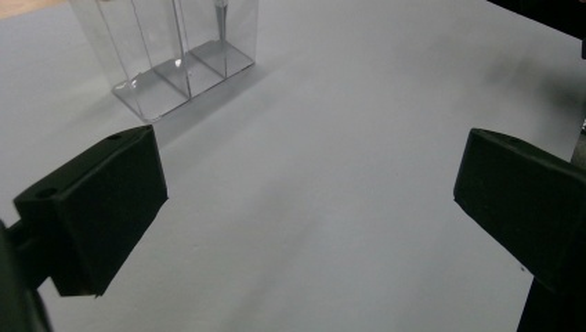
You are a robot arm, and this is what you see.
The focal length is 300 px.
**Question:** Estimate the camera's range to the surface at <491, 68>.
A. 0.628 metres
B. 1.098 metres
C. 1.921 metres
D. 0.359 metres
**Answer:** D. 0.359 metres

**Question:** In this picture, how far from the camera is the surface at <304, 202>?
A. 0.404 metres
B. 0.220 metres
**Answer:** B. 0.220 metres

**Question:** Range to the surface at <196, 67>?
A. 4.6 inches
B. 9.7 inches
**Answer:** B. 9.7 inches

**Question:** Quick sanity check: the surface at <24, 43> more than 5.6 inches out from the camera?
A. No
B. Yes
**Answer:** B. Yes

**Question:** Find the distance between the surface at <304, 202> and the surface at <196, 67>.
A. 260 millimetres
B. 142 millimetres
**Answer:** B. 142 millimetres

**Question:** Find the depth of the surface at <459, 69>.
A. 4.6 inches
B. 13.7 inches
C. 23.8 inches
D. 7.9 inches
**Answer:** B. 13.7 inches

